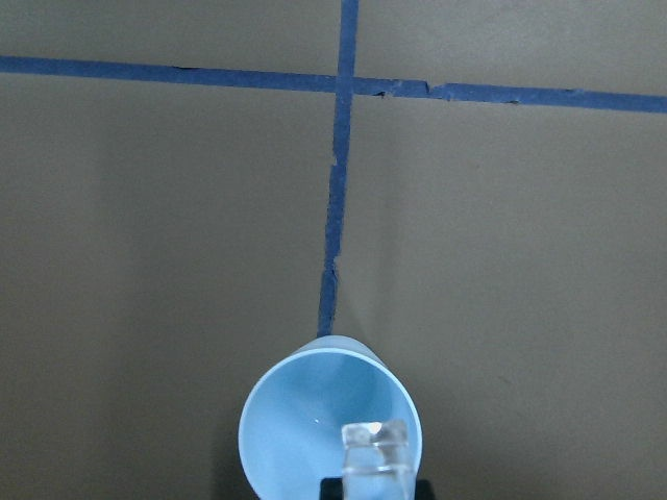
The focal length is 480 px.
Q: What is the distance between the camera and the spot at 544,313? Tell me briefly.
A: The depth of the spot at 544,313 is 0.278 meters.
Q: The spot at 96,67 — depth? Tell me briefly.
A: The spot at 96,67 is at a depth of 0.288 meters.
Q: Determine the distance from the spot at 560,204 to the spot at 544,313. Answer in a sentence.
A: The spot at 544,313 lies at a distance from the spot at 560,204 of about 0.063 meters.
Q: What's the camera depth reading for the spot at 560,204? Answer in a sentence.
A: In camera coordinates, the spot at 560,204 has a depth of 0.277 meters.
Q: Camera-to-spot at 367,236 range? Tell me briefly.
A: The spot at 367,236 sits 0.282 meters from the camera.
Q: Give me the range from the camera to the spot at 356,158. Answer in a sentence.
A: Looking through the camera, the spot at 356,158 is about 0.282 meters away.
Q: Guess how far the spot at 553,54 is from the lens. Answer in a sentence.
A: In this image, the depth of the spot at 553,54 is roughly 0.275 meters.
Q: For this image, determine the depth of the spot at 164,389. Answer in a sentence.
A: By my estimate, the spot at 164,389 is 0.289 meters from the camera.
